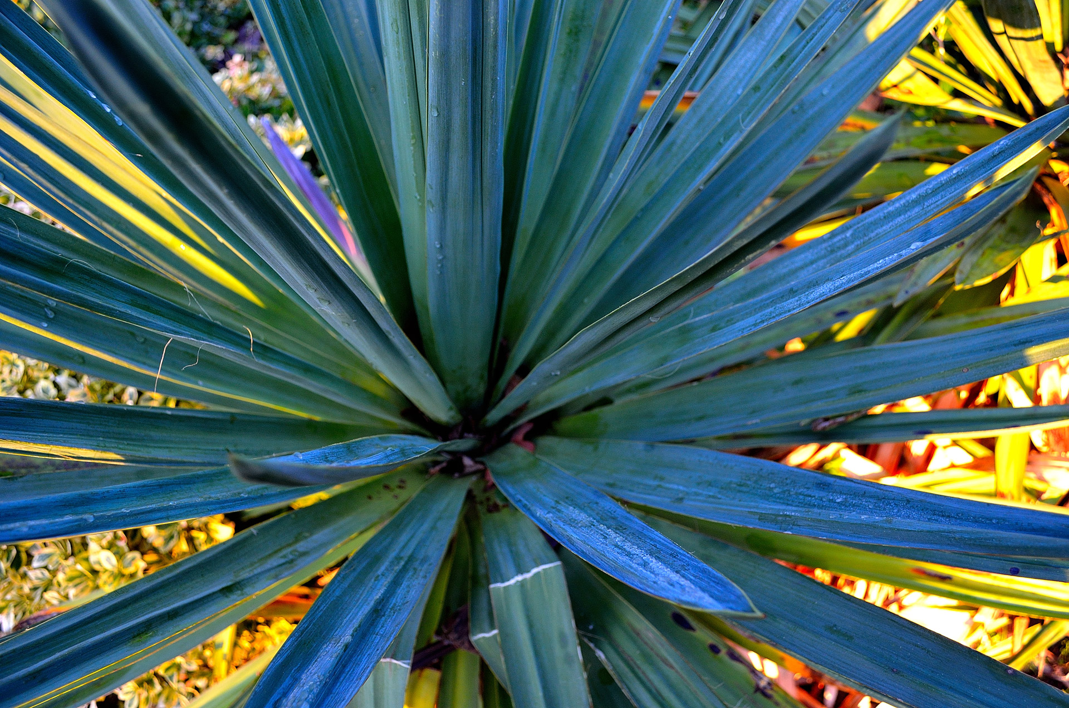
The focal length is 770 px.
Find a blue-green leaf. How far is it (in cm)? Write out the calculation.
Pixel: (775, 299)
Opposite edges: (531, 402), (1028, 188)
Apparent size = √((1028 − 531)² + (402 − 188)²) = 541 px
True size ≈ 40.6 cm
Depth = focal length × true size ÷ apparent size = 770 × 40.6 ÷ 541 = 57.8 cm
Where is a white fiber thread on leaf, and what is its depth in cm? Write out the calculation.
Pixel: (525, 574)
Opposite edges: (491, 586), (559, 561)
Apparent size = √((559 − 491)² + (586 − 561)²) = 72 px
True size ≈ 5.1 cm
Depth = focal length × true size ÷ apparent size = 770 × 5.1 ÷ 72 = 54.5 cm
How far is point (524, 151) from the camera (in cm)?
63.6
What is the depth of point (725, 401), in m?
0.66
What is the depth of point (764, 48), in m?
0.64
